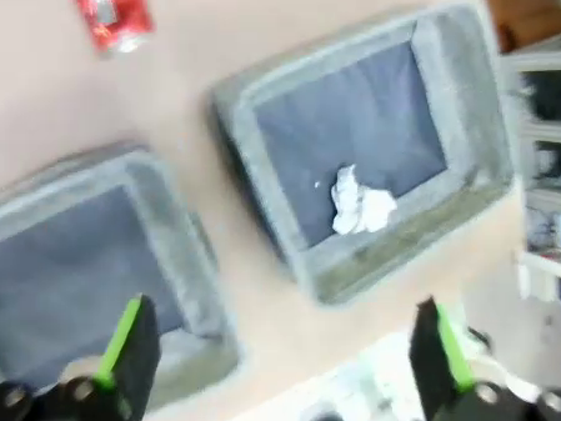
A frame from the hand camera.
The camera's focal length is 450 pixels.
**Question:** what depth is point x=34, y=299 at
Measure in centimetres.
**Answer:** 37.9 cm

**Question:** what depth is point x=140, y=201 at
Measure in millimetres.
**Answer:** 398 mm

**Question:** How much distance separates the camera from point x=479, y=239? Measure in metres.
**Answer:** 0.579 m

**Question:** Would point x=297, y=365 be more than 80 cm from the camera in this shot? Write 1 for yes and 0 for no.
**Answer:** 0

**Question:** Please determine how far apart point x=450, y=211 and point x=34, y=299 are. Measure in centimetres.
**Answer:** 44.5 cm

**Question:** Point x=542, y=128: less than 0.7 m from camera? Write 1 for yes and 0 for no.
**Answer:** 0

